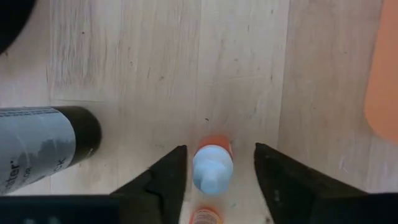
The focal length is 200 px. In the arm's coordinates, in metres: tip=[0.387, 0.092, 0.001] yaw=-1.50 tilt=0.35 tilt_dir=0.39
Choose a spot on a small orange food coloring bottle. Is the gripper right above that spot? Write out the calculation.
Small orange food coloring bottle: at (213, 169)
Where the gripper would land: (219, 149)
Error right in the picture ≈ -0.001 m
Error up in the picture ≈ -0.001 m
Picture right, in the arm's axes = (cos(yaw), sin(yaw)) = (cos(-1.50), sin(-1.50)) = (0.071, -0.997)
Picture up, in the arm's axes = (-sin(yaw), cos(yaw)) = (0.997, 0.071)
Move = error right * picture right + error up * picture up = -0.001 * (0.071, -0.997) + (-0.001) * (0.997, 0.071) = (-0.001, 0.001) m
Goal = tip + move = (0.387, 0.092) + (-0.001, 0.001) = (0.386, 0.093) m
Distance to move = sqrt((-0.001)^2 + 0.001^2) = 0.001 m
Lined up (within 0.02 m)? 0.001 < 0.02, so yes
